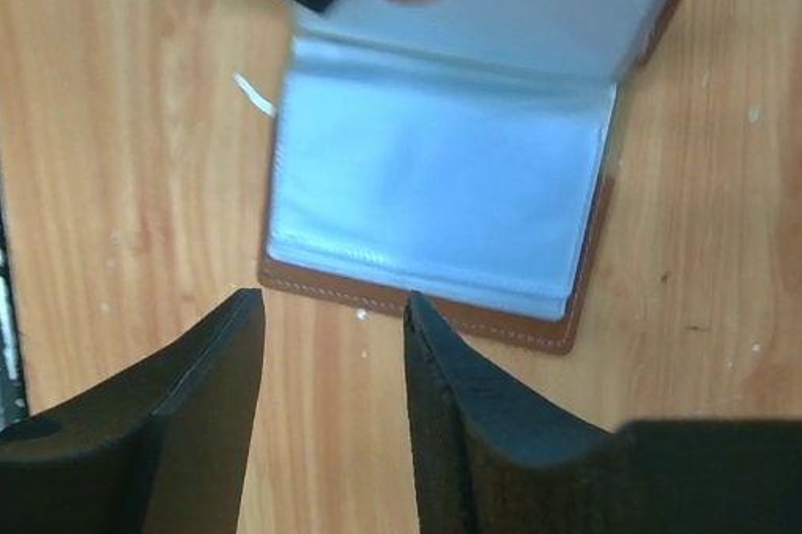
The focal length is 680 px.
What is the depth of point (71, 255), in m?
0.250
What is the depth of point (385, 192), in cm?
20.9
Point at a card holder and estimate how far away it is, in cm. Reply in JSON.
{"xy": [465, 59], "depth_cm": 19.0}
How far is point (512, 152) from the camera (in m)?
0.199
